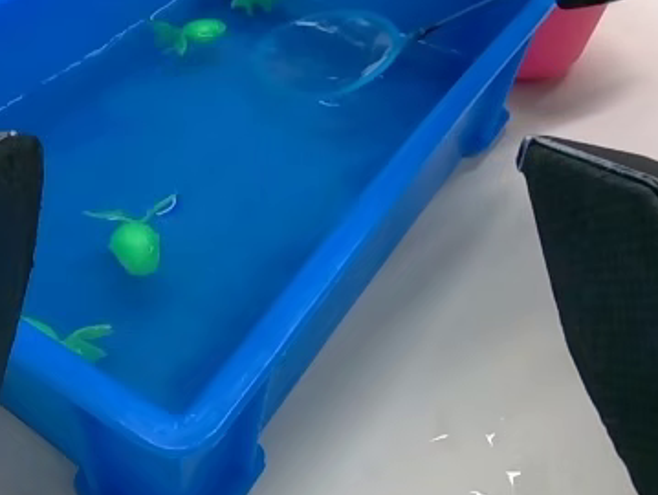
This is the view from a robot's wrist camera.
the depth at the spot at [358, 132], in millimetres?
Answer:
330 mm or so.
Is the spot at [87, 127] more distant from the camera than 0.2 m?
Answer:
yes
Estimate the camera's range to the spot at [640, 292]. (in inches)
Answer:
It's 3 in away.
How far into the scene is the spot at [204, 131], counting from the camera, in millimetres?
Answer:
Close to 310 mm.
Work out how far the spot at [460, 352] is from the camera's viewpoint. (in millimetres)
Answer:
That's 267 mm.
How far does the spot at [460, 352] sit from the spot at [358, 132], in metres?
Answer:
About 0.12 m apart.
